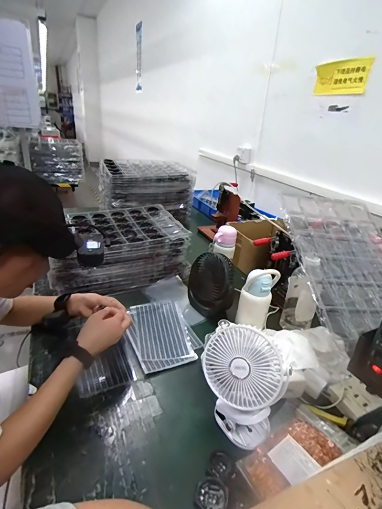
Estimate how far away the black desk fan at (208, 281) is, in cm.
85.3
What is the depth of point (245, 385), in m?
0.487
